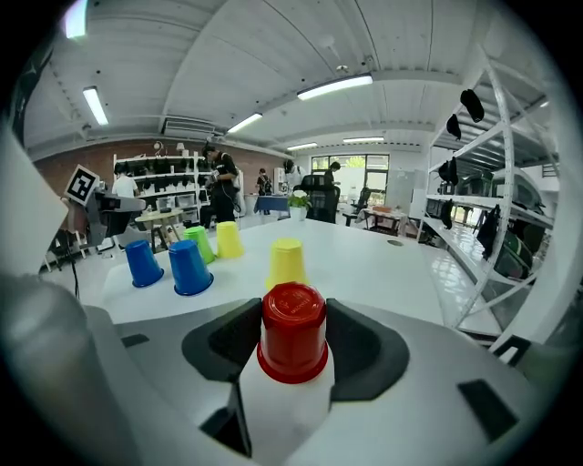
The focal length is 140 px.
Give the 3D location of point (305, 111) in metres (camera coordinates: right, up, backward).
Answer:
(0.315, 2.905, -2.661)

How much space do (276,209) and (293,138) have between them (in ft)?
11.181

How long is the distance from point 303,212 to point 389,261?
45.0 centimetres

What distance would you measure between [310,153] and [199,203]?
4.465 m

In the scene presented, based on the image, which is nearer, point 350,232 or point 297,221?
point 350,232

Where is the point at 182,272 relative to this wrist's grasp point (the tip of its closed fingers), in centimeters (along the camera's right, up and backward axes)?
(-16.3, -0.8, -7.0)

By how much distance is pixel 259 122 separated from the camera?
3.180 meters

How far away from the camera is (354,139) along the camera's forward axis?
333.0cm

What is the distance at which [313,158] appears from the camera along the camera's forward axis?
5.239 metres

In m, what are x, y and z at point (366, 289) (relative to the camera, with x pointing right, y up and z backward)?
(0.131, -0.101, -0.218)

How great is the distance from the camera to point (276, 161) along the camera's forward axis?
5456mm

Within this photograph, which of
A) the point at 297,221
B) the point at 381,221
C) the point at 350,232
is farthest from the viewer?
the point at 381,221

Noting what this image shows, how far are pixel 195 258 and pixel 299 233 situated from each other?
364mm

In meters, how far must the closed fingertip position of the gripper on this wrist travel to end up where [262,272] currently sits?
0.167

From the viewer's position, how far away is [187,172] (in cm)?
282.1

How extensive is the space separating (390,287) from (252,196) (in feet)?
15.951

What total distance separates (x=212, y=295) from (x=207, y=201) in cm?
404.6

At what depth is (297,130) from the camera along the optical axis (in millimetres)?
3775

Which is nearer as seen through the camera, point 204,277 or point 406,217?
point 204,277

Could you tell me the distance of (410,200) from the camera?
12.355 ft

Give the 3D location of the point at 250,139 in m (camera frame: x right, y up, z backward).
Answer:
(-1.504, 3.393, -4.348)

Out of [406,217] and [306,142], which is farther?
[306,142]

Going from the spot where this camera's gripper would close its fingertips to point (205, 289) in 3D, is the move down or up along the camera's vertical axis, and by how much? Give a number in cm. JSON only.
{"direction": "down", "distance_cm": 4.3}

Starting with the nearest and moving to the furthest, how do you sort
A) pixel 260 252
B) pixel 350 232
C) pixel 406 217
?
pixel 260 252 < pixel 350 232 < pixel 406 217

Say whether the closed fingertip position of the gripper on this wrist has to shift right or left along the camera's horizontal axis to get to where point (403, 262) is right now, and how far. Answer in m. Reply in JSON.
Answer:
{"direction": "right", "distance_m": 0.295}

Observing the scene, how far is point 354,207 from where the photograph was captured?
482.2 centimetres

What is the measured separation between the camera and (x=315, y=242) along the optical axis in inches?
16.68
